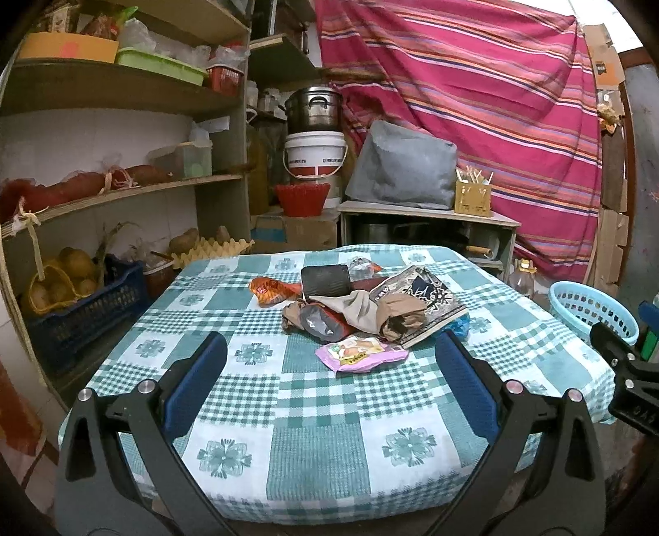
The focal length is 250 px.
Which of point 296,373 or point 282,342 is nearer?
point 296,373

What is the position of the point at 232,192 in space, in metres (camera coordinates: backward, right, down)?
(-0.921, -0.381, -0.276)

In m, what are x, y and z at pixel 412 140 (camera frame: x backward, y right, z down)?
(-0.943, 0.351, -0.512)

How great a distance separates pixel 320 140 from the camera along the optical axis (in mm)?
1064

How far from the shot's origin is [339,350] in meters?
0.281

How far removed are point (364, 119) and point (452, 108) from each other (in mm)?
485

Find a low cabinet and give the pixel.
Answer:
[428, 223]

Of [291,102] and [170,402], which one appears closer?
[170,402]

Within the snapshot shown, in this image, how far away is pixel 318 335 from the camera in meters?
0.310

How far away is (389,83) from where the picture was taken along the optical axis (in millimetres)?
1082

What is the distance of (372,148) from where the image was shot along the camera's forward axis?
1037 millimetres

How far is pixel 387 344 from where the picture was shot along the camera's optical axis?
0.296 metres

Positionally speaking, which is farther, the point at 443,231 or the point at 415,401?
the point at 443,231

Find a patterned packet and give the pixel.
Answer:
(424, 303)

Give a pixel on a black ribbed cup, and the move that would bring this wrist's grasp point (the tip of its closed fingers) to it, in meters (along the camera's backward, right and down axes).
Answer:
(325,280), offset (-0.255, -0.005, -0.007)

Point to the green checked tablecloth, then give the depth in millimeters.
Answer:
(313,433), 190 millimeters

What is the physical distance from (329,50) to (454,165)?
0.983 meters

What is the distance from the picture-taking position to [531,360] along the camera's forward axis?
0.780 feet

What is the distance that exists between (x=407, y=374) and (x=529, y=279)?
1251mm

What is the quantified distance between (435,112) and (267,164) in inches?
35.72

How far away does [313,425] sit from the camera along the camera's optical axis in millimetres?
199

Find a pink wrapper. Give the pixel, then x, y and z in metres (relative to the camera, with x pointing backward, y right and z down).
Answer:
(361, 353), at (-0.269, 0.035, 0.100)

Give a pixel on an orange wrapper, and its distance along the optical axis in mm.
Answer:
[270, 291], 414 mm
